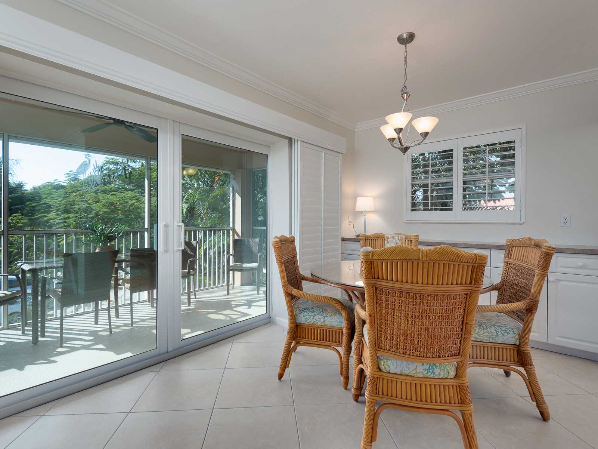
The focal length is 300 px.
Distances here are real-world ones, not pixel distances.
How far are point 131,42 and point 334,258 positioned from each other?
3.00 metres

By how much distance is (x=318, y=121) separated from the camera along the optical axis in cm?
378

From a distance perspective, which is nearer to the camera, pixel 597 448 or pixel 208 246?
pixel 597 448

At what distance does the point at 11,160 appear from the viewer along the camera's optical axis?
5.90 ft

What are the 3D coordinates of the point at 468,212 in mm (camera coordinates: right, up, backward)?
(1946, 133, -3563)

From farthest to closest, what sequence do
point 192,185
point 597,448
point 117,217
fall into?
point 192,185
point 117,217
point 597,448

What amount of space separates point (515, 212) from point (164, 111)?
3.59 meters

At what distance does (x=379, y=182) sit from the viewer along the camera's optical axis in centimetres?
425

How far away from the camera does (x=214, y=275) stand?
3.01 meters

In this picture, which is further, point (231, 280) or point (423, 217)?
point (423, 217)

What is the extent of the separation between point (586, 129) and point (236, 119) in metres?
3.31

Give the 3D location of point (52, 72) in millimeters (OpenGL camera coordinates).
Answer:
(-1482, 910, -1770)

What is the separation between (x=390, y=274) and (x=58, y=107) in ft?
7.66

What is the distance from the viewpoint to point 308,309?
2.19 meters

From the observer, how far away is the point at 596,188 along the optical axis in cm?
294

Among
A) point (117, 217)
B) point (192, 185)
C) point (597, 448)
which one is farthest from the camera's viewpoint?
point (192, 185)

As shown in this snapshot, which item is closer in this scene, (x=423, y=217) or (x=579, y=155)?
(x=579, y=155)

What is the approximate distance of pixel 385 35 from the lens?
2345mm

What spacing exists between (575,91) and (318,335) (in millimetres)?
3401

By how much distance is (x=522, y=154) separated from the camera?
129 inches

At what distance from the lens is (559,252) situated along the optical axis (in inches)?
109

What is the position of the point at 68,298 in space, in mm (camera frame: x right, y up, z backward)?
(-1594, -509, -2045)

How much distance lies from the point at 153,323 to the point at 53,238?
0.99m
